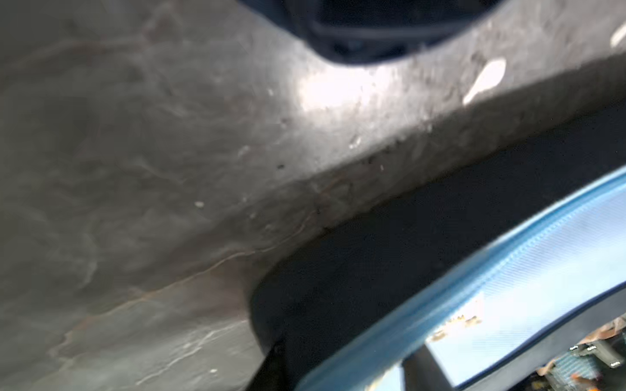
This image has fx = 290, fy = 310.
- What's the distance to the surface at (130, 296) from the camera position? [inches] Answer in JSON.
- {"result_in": 2.9}
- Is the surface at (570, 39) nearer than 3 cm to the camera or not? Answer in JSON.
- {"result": false}
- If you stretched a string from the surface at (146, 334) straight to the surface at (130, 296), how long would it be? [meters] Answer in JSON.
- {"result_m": 0.018}
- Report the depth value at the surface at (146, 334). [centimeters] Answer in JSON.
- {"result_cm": 8.5}
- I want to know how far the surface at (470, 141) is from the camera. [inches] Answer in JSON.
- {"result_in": 3.2}
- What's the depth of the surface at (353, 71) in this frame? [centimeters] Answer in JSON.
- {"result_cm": 5.7}
